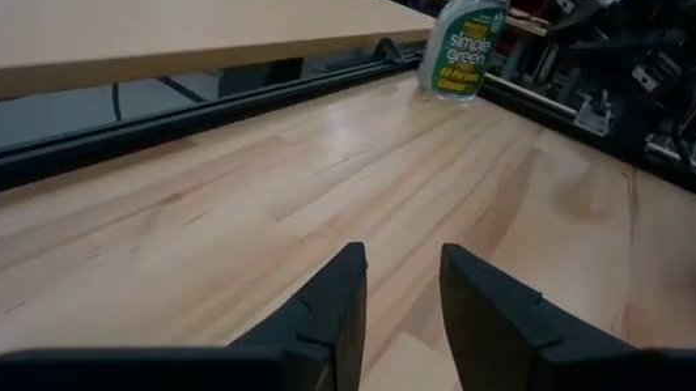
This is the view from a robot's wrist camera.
If you measured from the camera, how much farther would the surface at (590, 109) be than the surface at (87, 296)?
Answer: Roughly 475 millimeters.
Find the distance between the surface at (293, 94) and the camera.
Answer: It's 512 millimeters away.
i need the depth for the surface at (169, 245)
Answer: About 283 millimeters from the camera.
